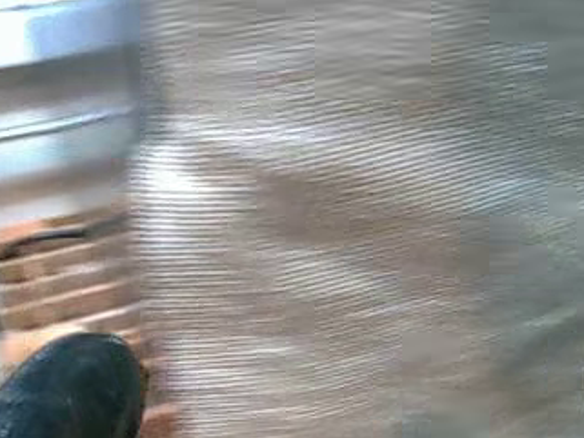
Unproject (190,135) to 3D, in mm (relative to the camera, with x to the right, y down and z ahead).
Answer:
(-28, -22, 204)

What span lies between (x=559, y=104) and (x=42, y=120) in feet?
1.655

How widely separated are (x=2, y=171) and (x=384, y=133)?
0.506 meters

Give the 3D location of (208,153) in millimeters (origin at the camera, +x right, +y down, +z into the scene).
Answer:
(-23, -18, 205)

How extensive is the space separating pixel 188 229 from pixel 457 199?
0.270ft

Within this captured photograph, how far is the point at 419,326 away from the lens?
9.17 inches

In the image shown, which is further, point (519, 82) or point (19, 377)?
point (519, 82)

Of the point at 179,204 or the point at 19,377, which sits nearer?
the point at 19,377

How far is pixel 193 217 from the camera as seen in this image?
8.27 inches

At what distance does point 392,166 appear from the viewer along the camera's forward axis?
0.216 m

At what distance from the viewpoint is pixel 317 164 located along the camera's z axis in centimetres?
20.9

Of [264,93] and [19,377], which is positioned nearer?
[19,377]

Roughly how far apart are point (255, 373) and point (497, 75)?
0.115 meters

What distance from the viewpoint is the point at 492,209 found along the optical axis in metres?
0.231

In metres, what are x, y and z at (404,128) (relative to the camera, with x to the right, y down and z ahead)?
(0.032, -0.026, 0.214)

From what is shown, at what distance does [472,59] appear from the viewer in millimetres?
216

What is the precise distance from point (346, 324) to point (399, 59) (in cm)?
8.0

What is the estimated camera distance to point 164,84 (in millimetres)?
200

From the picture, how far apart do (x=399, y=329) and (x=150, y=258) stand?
0.264 feet

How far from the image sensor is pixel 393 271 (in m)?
0.225

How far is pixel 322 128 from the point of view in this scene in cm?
20.7
